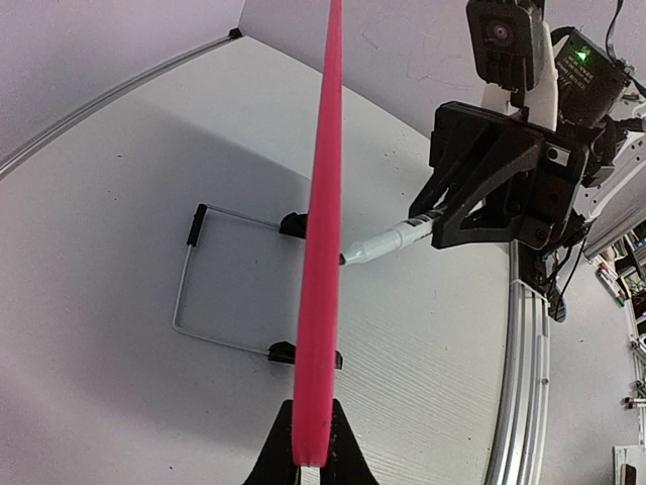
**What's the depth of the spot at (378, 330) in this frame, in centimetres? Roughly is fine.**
39 centimetres

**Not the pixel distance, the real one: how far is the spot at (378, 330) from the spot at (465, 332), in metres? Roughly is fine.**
0.15 metres

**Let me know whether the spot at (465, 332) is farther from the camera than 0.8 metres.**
no

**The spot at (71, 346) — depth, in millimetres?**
256 millimetres

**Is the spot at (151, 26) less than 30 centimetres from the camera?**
no

